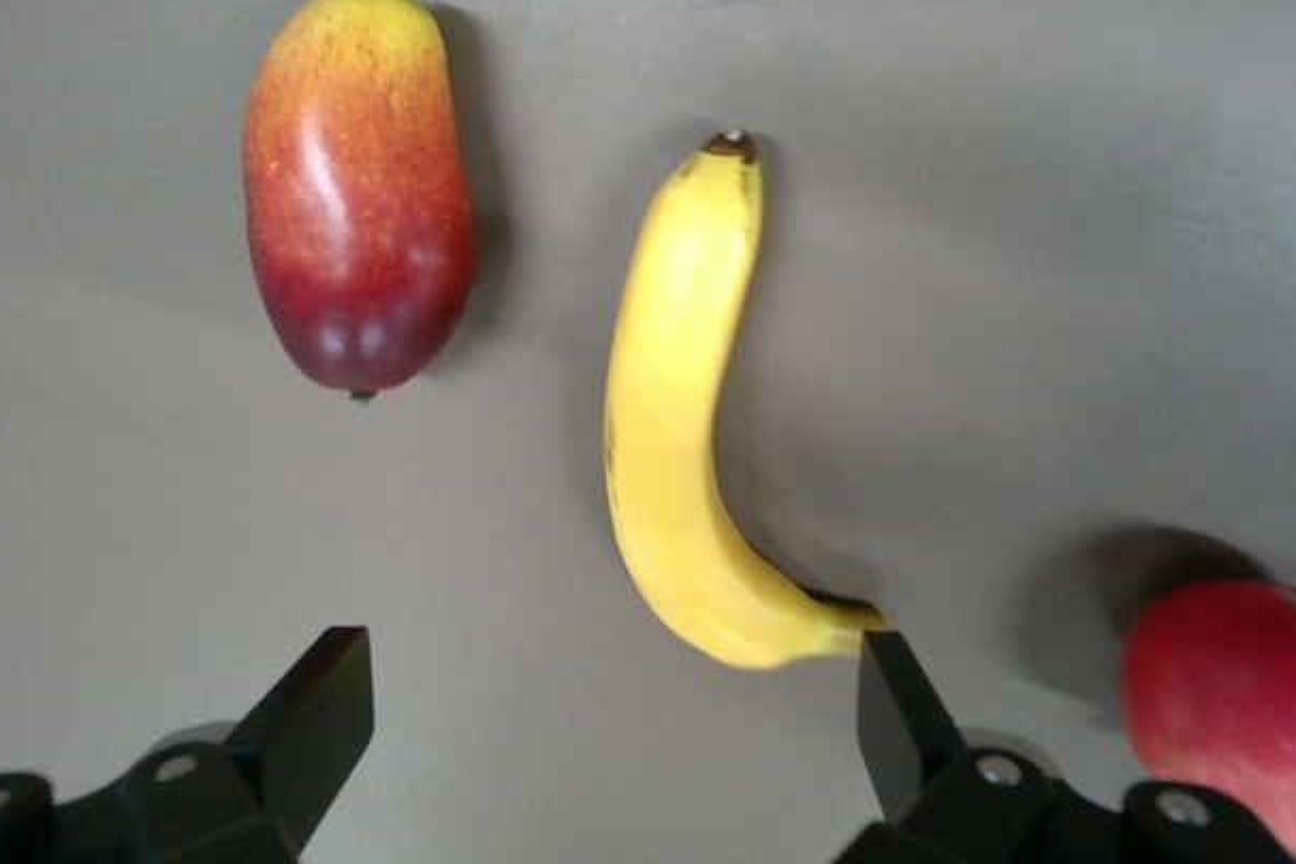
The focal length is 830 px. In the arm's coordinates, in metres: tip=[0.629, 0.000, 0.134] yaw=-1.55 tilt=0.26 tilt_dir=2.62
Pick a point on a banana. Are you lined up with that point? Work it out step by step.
Banana: pixel (671, 414)
Where the gripper would land: (676, 461)
Offset right in the picture: about -0.001 m
Offset up in the picture: about 0.016 m
Picture right, in the arm's axes = (cos(yaw), sin(yaw)) = (cos(-1.55), sin(-1.55)) = (0.021, -1.000)
Picture up, in the arm's axes = (-sin(yaw), cos(yaw)) = (1.000, 0.021)
Move = offset right * picture right + offset up * picture up = -0.001 * (0.021, -1.000) + 0.016 * (1.000, 0.021) = (0.016, 0.001) m
Goal = tip + move = (0.629, 0.000) + (0.016, 0.001) = (0.645, 0.001) m
Length of the move = sqrt(0.016^2 + 0.001^2) = 0.016 m
Lined up (within 0.02 m)? 0.016 < 0.02, so yes
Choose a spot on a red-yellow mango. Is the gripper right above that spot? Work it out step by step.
Red-yellow mango: pixel (359, 193)
Where the gripper would land: (676, 461)
Offset right in the picture: about -0.084 m
Offset up in the picture: about 0.086 m
Picture right, in the arm's axes = (cos(yaw), sin(yaw)) = (cos(-1.55), sin(-1.55)) = (0.021, -1.000)
Picture up, in the arm's axes = (-sin(yaw), cos(yaw)) = (1.000, 0.021)
Move = offset right * picture right + offset up * picture up = -0.084 * (0.021, -1.000) + 0.086 * (1.000, 0.021) = (0.084, 0.086) m
Goal = tip + move = (0.629, 0.000) + (0.084, 0.086) = (0.713, 0.086) m
Length of the move = sqrt(0.084^2 + 0.086^2) = 0.120 m
Lined up (within 0.02 m)? 0.120 >= 0.02, so no
